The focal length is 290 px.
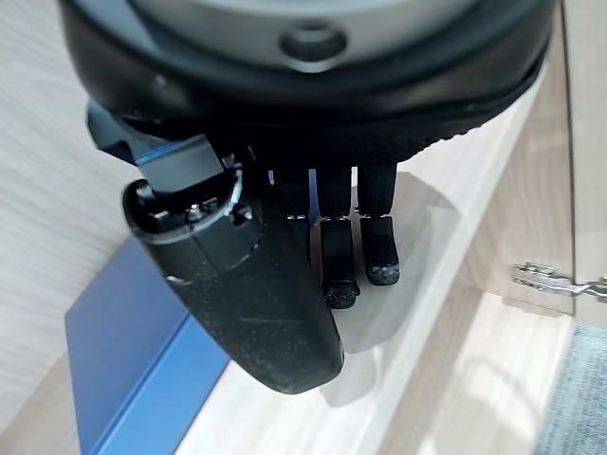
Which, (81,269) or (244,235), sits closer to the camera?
(244,235)

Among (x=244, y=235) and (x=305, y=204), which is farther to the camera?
(x=305, y=204)

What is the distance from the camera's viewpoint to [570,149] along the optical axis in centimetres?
19.6

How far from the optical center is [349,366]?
0.12 metres

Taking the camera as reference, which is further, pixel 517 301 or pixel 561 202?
pixel 517 301

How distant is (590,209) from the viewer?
0.23 metres

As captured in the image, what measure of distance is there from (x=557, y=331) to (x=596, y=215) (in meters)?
0.21

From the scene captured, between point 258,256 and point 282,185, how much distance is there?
2.80 inches

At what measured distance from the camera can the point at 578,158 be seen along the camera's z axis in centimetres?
19.8

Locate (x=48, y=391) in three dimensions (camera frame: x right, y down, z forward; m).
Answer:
(-0.266, 0.164, 0.310)

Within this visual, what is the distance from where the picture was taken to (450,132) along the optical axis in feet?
0.22

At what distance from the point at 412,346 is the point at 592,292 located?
0.32 metres

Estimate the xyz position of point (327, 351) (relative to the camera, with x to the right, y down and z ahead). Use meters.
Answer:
(0.008, 0.032, 0.081)

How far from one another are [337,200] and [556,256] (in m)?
0.28

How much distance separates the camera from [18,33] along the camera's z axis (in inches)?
10.36

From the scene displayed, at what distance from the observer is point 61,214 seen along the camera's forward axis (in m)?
0.31

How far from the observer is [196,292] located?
2.36 inches

